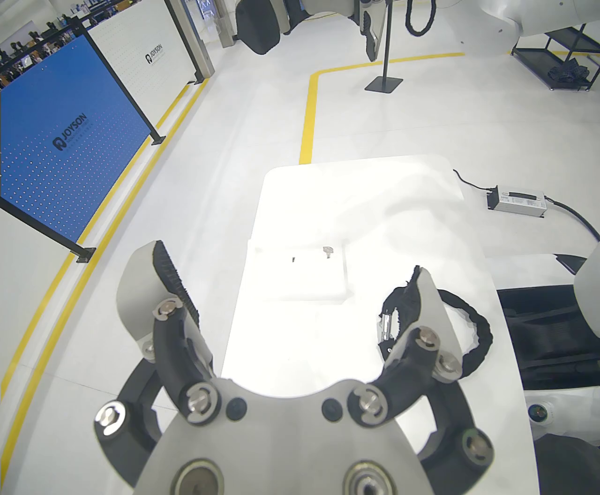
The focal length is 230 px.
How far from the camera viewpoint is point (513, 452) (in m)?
0.323

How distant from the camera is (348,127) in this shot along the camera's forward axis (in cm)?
191.7

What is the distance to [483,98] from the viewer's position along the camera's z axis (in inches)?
69.32

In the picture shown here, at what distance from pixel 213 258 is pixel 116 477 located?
1181 mm

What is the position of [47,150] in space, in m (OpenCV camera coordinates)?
(-1.721, -0.729, 1.469)

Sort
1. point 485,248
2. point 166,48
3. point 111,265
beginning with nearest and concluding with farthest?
point 485,248 → point 111,265 → point 166,48

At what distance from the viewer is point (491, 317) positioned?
0.439 m

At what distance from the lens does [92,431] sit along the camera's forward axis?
1.042 meters

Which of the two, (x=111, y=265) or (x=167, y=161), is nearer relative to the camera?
(x=111, y=265)

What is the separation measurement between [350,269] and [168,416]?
1.121 meters

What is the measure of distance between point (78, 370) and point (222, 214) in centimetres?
131.2

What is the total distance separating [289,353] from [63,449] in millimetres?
1533

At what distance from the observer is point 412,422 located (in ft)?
1.256

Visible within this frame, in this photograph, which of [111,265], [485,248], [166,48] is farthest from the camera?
[166,48]

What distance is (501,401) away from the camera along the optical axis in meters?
0.366

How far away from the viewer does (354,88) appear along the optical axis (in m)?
2.233

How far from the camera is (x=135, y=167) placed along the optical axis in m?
2.346

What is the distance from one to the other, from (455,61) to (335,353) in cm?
323.0

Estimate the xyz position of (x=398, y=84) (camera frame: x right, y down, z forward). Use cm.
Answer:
(109.4, -164.5, 212.0)

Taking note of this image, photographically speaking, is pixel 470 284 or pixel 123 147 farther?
pixel 123 147

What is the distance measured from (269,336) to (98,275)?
1764 mm

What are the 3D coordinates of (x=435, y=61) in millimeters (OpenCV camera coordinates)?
(1575, -2014, 2213)

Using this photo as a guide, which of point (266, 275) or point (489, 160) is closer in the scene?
point (266, 275)
